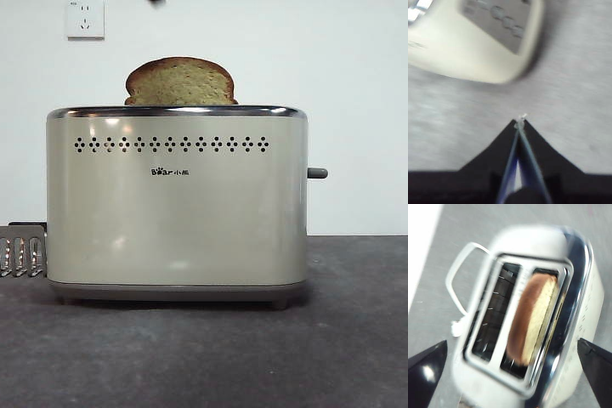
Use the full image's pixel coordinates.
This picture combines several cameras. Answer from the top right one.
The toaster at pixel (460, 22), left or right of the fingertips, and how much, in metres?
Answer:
0.057 m to the left or so.
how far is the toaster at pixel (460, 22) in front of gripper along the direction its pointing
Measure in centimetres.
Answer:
Around 11.9 cm forward.
